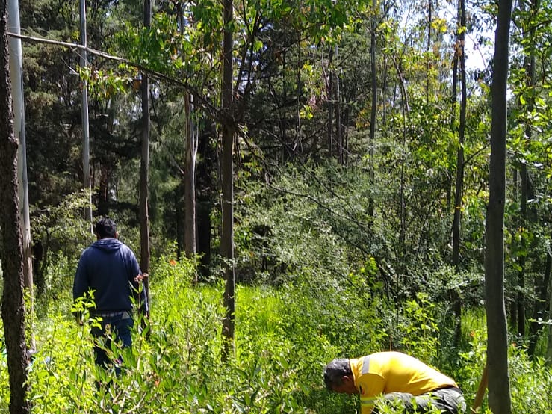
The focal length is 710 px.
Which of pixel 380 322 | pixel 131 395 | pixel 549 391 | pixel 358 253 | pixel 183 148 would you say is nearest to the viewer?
pixel 131 395

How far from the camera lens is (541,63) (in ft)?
38.5

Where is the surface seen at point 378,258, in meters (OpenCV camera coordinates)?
(1.12, 0.60, 8.34)

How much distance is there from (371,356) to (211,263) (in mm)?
13435

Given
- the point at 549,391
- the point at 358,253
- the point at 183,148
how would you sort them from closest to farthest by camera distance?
the point at 549,391 < the point at 358,253 < the point at 183,148

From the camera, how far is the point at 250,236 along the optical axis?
8981 millimetres

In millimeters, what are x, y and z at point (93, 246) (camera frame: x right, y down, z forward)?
(-1531, 328, 5847)

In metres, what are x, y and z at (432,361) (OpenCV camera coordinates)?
(1.50, 1.53, 7.32)

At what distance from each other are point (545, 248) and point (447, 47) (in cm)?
617

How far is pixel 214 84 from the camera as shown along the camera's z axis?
7493 mm

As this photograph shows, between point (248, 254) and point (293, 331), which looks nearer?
point (293, 331)

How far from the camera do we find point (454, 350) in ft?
24.9

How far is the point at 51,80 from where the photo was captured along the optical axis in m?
22.2

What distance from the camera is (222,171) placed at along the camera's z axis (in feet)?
20.4

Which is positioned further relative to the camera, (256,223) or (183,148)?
(183,148)

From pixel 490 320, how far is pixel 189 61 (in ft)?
11.5

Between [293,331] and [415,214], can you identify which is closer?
[293,331]

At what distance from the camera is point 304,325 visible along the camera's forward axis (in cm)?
753

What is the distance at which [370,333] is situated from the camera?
7.08m

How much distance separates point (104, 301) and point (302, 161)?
694 cm

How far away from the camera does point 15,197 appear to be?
301cm

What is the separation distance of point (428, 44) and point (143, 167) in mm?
6510

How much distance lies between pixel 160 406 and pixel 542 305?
11.6m
